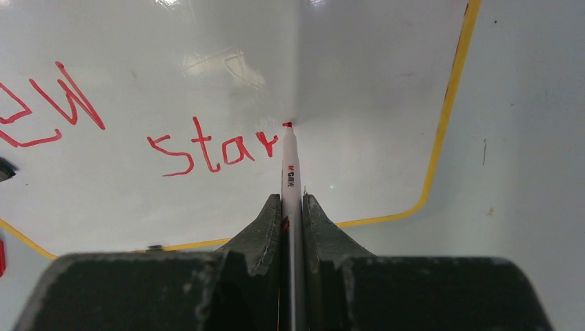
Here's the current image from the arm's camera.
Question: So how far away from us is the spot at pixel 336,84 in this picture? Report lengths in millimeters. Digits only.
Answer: 179

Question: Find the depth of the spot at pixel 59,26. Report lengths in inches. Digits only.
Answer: 5.7

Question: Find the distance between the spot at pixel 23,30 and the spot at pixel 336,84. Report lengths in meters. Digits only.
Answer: 0.164

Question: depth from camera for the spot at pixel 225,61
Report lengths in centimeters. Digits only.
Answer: 16.4

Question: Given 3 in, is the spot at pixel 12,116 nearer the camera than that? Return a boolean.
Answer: False

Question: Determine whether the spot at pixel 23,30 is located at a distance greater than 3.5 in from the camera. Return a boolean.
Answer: True

